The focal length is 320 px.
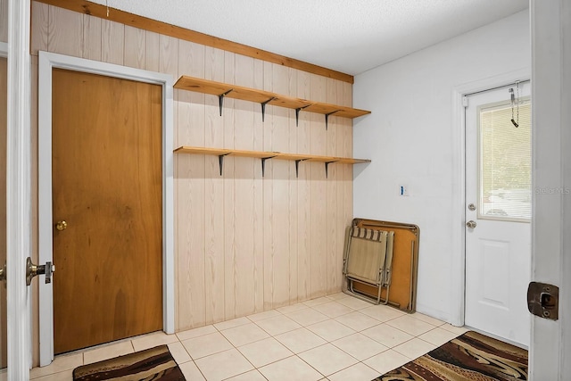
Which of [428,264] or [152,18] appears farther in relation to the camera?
[428,264]

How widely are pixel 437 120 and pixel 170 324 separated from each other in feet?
9.90

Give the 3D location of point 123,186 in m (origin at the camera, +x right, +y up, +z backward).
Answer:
(-1.29, 0.03, -2.56)

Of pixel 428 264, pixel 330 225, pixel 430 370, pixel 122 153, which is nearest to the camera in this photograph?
pixel 430 370

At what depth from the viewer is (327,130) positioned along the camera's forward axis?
3701 mm

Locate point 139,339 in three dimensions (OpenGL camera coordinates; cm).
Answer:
(-118, -121, -260)

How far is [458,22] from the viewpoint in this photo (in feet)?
8.73

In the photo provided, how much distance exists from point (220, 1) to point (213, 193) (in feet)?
5.03

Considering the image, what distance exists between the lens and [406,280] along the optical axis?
3277 mm

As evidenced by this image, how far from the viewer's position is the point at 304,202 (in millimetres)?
3527

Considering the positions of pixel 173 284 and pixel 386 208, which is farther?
pixel 386 208

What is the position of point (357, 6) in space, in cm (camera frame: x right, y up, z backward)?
(54, 139, -242)

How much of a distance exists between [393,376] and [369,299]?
4.71 feet

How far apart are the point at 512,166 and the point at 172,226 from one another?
2.83 meters

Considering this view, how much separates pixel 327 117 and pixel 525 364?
2.77 metres

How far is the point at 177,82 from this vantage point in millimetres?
2633

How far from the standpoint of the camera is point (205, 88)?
278cm

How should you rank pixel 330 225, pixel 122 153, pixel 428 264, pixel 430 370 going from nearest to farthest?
pixel 430 370 → pixel 122 153 → pixel 428 264 → pixel 330 225

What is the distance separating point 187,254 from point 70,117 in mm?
1390

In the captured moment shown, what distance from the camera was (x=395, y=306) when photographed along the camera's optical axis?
332 centimetres

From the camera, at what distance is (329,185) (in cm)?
372

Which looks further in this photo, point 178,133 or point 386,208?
point 386,208

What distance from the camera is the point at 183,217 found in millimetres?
2770
